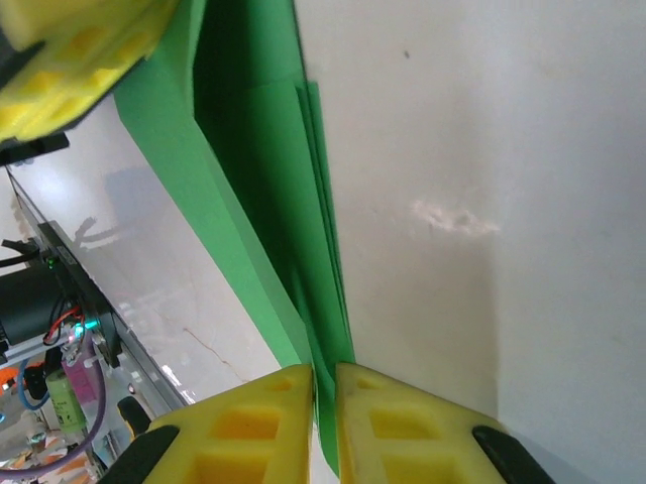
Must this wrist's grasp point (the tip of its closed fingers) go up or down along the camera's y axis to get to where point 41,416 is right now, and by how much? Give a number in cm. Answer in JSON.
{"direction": "down", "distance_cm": 46.1}

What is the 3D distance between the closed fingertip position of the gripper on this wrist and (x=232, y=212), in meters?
0.05

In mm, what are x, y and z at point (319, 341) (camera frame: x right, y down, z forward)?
(0, 23, 94)

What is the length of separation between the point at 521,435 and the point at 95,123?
0.19 m

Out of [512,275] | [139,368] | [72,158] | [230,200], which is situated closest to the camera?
[512,275]

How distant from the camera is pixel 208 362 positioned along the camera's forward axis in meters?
0.17

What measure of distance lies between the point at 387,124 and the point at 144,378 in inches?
11.37

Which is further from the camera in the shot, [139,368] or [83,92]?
[139,368]

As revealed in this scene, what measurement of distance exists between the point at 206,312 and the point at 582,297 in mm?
127

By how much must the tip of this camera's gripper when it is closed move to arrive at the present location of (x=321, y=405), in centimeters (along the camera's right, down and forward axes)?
(-0.1, 0.6, 0.2)

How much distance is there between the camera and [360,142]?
0.07 meters

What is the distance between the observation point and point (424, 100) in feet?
0.18

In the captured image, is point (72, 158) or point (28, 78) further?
point (72, 158)

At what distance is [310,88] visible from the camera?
7.1 cm

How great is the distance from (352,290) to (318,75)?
4.1 centimetres

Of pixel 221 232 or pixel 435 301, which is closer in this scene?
pixel 435 301

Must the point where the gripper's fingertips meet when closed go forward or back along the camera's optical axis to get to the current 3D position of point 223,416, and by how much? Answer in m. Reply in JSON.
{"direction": "back", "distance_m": 0.024}

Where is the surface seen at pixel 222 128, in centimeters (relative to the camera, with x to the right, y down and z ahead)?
(-2.3, -2.6, 9.1)

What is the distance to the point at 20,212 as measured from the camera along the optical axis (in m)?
0.60

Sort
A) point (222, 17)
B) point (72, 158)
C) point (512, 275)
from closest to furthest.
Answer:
point (512, 275), point (222, 17), point (72, 158)

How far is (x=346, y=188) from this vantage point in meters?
0.07

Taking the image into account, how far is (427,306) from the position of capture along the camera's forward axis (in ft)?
0.22

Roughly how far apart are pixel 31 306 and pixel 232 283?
1.026 feet

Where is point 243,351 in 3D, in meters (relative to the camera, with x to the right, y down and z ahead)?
(-0.026, 0.037, 0.135)

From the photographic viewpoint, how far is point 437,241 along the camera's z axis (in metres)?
0.06

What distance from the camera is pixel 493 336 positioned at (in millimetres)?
60

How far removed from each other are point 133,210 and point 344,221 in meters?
0.13
